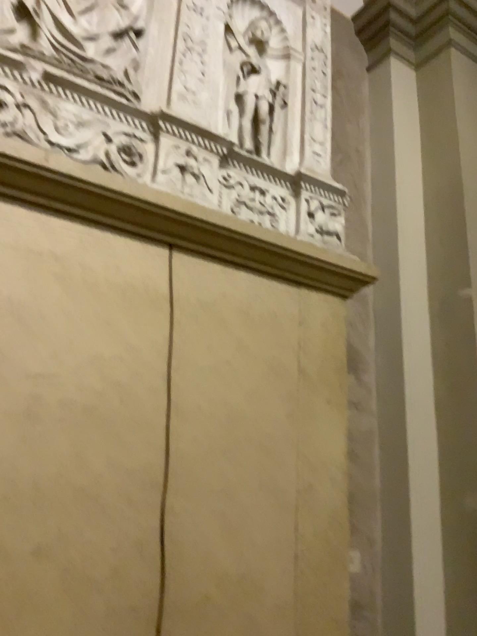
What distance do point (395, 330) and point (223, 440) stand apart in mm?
1055

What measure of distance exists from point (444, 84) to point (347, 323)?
4.12 feet

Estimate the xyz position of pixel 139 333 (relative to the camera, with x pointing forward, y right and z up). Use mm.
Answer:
(1512, -284, -47)

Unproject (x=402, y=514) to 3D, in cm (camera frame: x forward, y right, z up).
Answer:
(206, 63, -76)

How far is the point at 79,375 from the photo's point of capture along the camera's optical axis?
1.39 meters

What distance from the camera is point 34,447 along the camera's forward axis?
1.29m

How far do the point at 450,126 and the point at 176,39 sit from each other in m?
1.34

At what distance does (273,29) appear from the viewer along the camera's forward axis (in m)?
2.23

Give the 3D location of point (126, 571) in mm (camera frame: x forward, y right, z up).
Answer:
(1342, -284, -642)

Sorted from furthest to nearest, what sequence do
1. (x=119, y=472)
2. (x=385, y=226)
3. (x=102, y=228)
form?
(x=385, y=226)
(x=102, y=228)
(x=119, y=472)

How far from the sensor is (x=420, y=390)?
224cm

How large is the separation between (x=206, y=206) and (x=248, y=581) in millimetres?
1120

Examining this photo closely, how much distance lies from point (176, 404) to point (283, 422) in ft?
1.26

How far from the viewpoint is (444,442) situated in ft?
7.00

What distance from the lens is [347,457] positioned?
84.8 inches

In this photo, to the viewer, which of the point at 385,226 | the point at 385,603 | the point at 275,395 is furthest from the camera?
the point at 385,226

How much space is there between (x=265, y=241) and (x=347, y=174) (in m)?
1.02

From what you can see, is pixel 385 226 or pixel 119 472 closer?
pixel 119 472

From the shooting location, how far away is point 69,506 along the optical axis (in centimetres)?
130

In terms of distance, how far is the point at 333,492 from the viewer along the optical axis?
174 centimetres

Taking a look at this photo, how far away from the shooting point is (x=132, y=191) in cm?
151

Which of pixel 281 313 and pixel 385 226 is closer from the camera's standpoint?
pixel 281 313

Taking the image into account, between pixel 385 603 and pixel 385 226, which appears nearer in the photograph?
pixel 385 603
